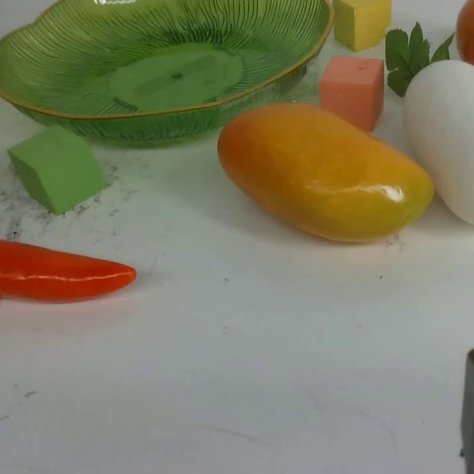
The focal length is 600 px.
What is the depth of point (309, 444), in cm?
23.6
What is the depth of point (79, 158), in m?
0.350
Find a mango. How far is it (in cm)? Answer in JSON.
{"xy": [323, 170], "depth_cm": 28.8}
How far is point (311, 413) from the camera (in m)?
0.246
